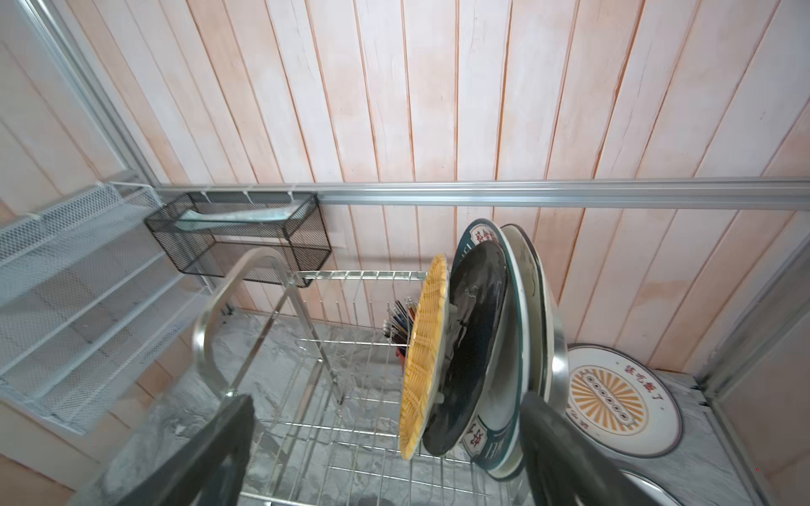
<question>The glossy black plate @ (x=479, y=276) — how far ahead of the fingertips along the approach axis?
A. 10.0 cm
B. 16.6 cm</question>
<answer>B</answer>
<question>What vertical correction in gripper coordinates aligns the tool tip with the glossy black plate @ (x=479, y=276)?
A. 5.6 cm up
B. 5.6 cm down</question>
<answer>B</answer>
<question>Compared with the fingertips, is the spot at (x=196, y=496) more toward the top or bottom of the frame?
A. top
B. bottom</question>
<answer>B</answer>
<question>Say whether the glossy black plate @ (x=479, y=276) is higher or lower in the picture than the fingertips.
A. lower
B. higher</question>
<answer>B</answer>
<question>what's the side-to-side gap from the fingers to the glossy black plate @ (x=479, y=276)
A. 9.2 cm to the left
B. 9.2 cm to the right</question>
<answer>B</answer>
